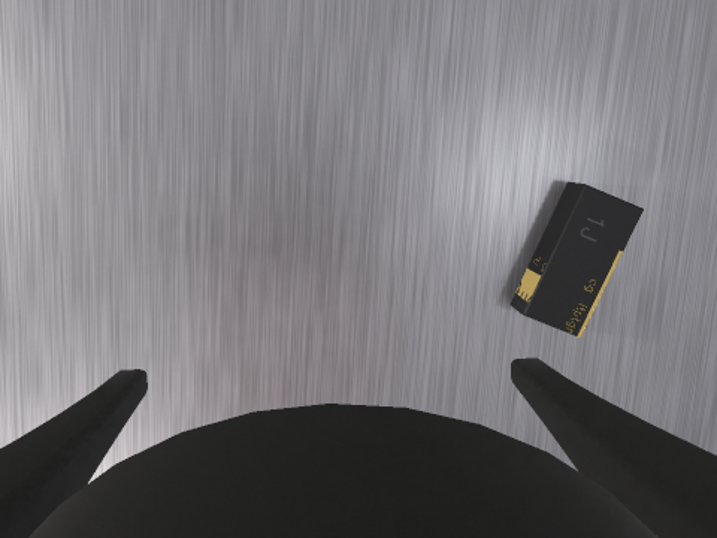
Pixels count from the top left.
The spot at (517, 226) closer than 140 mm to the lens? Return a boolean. false
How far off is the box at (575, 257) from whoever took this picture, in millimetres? 318
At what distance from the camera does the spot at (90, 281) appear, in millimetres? 325
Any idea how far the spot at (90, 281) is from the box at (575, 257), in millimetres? 238
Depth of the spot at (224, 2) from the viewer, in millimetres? 307
